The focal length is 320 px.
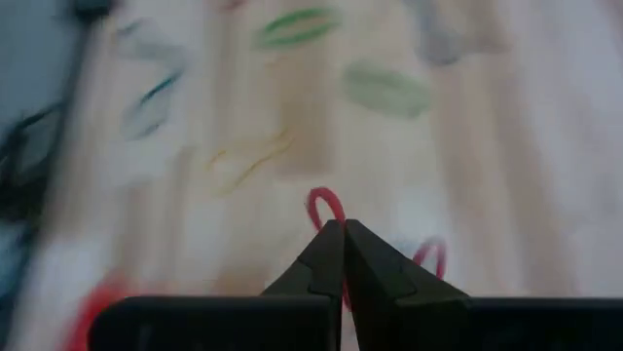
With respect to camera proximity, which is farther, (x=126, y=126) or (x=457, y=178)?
(x=126, y=126)

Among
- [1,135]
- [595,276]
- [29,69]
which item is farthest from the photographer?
[29,69]

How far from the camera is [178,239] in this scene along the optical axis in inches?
9.55

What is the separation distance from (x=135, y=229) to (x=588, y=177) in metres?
0.36

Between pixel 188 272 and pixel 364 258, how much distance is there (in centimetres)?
19.7

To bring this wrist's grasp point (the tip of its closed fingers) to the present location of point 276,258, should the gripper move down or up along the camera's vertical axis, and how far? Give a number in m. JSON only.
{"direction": "down", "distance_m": 0.042}

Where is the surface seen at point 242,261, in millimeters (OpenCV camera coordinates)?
(-52, 63, 236)

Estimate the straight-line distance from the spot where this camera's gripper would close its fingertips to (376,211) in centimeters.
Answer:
14.0

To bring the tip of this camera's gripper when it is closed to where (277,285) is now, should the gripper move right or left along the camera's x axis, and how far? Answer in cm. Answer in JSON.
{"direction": "left", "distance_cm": 1.7}

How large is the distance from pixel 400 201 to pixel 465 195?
5.1 centimetres

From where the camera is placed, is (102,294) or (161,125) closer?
(102,294)

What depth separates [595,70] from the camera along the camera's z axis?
272 mm

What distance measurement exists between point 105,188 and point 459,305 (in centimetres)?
29.0

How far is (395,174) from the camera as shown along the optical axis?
251 mm

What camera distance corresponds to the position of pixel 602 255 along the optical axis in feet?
0.74

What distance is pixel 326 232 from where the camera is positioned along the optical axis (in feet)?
0.31

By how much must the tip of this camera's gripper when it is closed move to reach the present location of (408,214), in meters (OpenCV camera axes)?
(0.063, 0.010, 0.132)

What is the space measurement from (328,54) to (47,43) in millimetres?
277

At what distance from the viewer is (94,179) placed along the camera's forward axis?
0.26 metres

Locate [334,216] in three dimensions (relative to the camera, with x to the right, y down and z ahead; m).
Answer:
(0.017, 0.030, 0.243)

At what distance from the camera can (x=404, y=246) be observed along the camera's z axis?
0.23m

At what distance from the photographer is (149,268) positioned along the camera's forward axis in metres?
0.24

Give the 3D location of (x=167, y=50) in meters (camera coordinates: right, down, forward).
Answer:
(-0.138, -0.121, 0.299)

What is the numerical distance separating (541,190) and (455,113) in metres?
0.09

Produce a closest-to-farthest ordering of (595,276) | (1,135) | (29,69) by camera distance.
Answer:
(595,276)
(1,135)
(29,69)

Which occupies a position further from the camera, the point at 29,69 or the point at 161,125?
the point at 29,69

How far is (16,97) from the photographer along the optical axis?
0.29 metres
